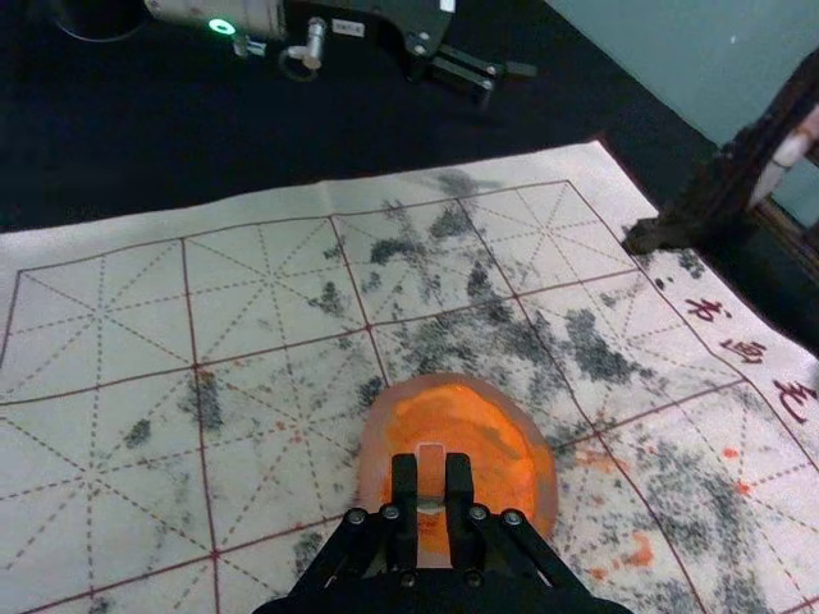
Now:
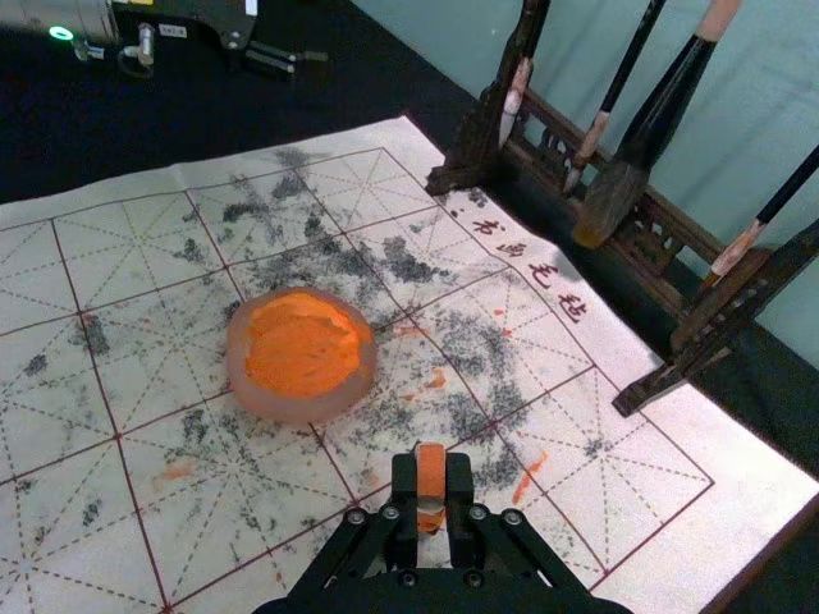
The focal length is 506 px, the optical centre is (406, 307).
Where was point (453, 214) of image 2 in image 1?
[659, 284]
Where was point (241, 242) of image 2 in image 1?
[389, 293]
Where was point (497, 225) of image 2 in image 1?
[719, 309]
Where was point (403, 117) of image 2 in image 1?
[595, 142]
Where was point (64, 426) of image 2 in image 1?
[157, 528]
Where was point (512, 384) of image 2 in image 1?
[751, 578]
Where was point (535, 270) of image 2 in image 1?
[783, 391]
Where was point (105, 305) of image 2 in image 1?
[224, 359]
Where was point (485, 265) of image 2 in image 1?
[707, 371]
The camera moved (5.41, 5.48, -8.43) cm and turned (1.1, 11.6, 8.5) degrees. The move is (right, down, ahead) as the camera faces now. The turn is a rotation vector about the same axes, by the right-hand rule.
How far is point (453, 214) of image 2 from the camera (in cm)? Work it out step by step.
In image 1: (659, 284)
Lens distortion: small
With the camera's turn undone = (659, 284) rotated by (-1.1, -11.6, -8.5) degrees = (537, 268)
Shift in x = 537 - 453 = 84 px
Pixels from centre = 537 - 406 = 131 px
Depth = (focal length * move right - pixels from centre * move ahead) / shift = (506 * 5.41 - 131 * (-8.43)) / 84 = (2737.46 - (-1104.33)) / 84 = 3841.79 / 84 = 45.7 cm
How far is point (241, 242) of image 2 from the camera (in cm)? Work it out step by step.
In image 1: (389, 293)
Lens distortion: small
With the camera's turn undone = (389, 293) rotated by (-1.1, -11.6, -8.5) degrees = (283, 313)
Shift in y = 313 - 242 = 71 px
Pixels from centre = 313 - 307 = 6 px
Depth = (focal length * move down - pixels from centre * move ahead) / shift = (506 * 5.48 - 6 * (-8.43)) / 71 = (2772.88 - (-50.58)) / 71 = 2823.46 / 71 = 39.8 cm
